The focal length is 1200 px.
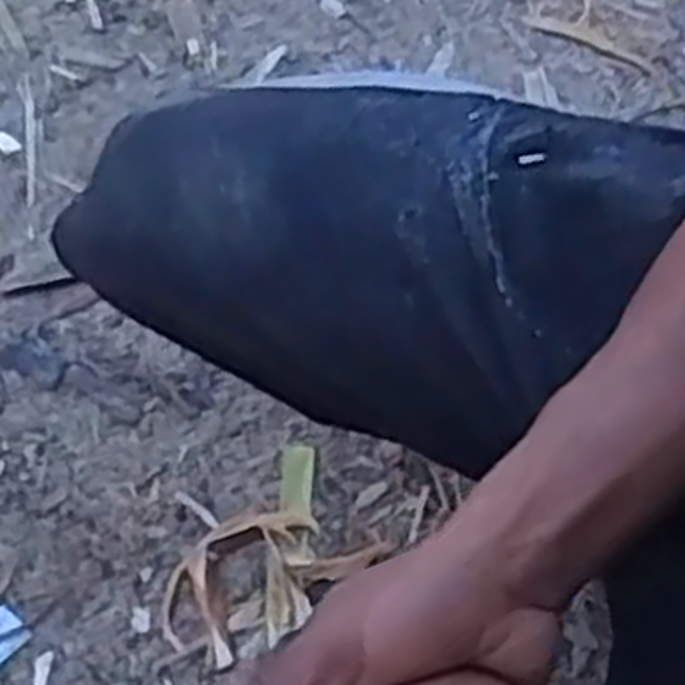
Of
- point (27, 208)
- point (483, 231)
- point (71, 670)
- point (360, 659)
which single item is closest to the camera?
point (360, 659)

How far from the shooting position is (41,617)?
780 millimetres

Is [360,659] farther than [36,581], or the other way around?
[36,581]

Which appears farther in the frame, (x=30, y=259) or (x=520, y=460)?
(x=30, y=259)

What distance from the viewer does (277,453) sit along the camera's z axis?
798 millimetres

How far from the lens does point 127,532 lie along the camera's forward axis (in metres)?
0.790

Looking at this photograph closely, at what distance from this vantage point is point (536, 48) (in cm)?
86.5

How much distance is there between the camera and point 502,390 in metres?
0.517

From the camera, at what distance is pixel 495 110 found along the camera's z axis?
533mm

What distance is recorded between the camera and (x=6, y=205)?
0.853 m

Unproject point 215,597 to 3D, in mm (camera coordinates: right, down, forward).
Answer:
(-78, 161, 769)

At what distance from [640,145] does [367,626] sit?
0.259 m

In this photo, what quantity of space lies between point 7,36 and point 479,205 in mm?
501

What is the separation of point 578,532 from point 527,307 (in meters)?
0.118

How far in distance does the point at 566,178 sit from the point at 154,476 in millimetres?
391

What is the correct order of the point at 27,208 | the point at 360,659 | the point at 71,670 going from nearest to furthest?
the point at 360,659 → the point at 71,670 → the point at 27,208

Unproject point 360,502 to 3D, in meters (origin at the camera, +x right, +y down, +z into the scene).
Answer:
(0.012, 0.104, 0.782)

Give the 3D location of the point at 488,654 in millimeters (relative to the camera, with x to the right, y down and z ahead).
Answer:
(52, 111, 423)

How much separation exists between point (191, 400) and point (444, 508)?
0.601 feet

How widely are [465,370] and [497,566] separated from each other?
118mm

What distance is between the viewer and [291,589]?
75.5 centimetres

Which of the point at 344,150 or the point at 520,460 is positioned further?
the point at 344,150

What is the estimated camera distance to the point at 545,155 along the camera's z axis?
0.520 m
